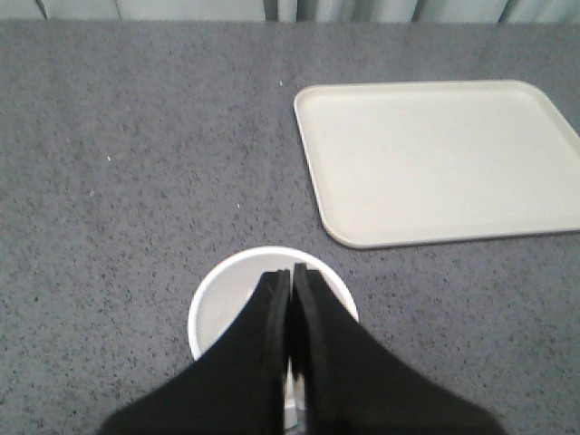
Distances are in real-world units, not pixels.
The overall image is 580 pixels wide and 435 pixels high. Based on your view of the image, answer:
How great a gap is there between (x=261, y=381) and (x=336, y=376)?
1.1 cm

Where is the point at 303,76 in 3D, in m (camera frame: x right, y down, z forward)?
(0.014, -0.144, 0.525)

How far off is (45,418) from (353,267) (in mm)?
241

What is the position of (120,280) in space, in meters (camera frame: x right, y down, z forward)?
(-0.132, 0.063, 0.347)

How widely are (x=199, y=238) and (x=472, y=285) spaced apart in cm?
23.2

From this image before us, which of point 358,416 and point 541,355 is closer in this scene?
point 358,416

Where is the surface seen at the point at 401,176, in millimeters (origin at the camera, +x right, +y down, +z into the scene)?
(109, -23, 442)

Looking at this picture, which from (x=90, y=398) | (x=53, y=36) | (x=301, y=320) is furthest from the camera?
(x=53, y=36)

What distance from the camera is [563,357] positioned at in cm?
34.6

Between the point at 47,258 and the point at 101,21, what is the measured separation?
332 millimetres

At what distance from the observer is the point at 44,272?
0.345 m

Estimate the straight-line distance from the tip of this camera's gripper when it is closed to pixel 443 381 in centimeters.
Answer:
25.7

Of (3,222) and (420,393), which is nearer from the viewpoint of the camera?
(420,393)

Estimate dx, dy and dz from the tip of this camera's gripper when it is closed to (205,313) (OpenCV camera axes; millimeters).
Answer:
(-50, 33, 145)

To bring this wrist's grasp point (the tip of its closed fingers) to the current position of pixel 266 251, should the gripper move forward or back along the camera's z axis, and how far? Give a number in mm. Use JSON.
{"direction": "forward", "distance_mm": 163}

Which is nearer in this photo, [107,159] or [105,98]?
[107,159]

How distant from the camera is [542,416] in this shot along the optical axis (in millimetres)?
318

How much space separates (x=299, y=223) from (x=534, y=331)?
0.206 m

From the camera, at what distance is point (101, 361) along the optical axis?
0.310 m

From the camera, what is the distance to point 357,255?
38.3 cm

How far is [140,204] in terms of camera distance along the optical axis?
1.285 ft

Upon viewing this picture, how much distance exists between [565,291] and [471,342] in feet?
0.347

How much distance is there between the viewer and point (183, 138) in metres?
0.445

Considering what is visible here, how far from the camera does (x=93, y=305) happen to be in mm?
333

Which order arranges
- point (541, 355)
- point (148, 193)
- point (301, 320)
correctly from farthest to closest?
point (148, 193), point (541, 355), point (301, 320)

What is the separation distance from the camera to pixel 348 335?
7.9 cm

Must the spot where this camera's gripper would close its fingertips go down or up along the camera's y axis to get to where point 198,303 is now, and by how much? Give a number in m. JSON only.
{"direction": "down", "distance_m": 0.025}
